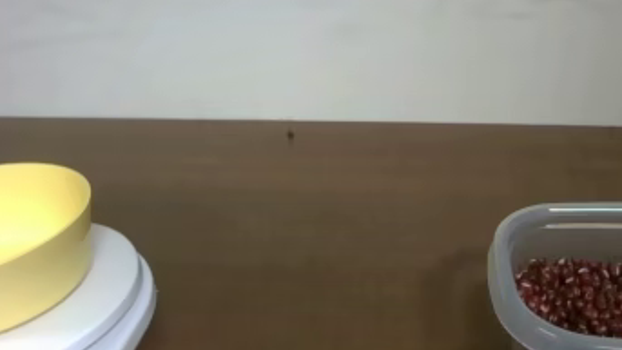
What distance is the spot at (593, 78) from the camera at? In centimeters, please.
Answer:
56.1 centimetres.
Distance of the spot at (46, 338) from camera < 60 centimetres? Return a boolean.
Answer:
True
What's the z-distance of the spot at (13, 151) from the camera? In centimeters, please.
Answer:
63.0 centimetres.
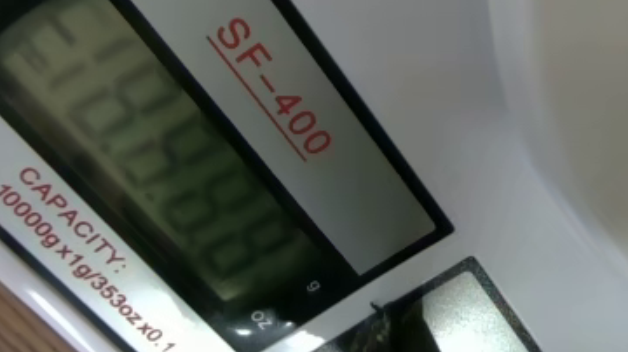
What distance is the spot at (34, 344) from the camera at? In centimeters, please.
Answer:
11.5 centimetres.
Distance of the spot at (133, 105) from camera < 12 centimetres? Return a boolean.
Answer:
True
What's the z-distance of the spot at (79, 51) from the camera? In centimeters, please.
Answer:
8.3 centimetres.
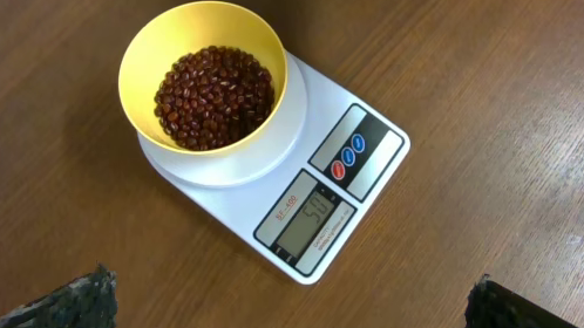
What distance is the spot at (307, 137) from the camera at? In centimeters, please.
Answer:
31.8 centimetres.
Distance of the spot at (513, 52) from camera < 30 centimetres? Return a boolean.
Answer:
False
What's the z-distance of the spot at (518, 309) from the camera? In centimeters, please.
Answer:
7.8 centimetres.
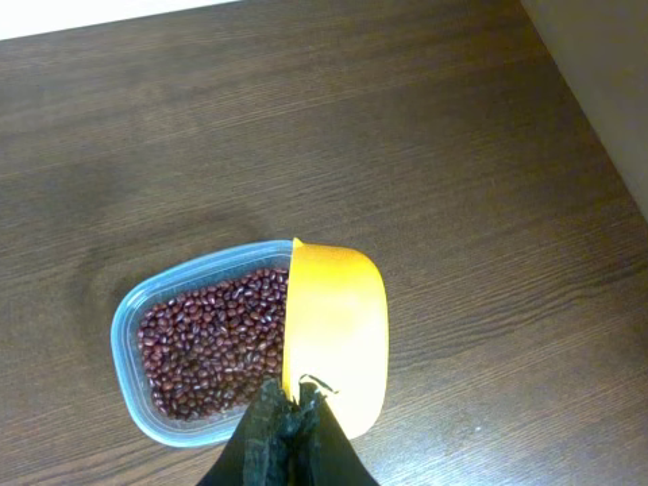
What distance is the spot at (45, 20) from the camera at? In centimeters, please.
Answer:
40.2 centimetres.
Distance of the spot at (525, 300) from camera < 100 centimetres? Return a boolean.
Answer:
True
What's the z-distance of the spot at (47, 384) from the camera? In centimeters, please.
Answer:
32.7 centimetres.
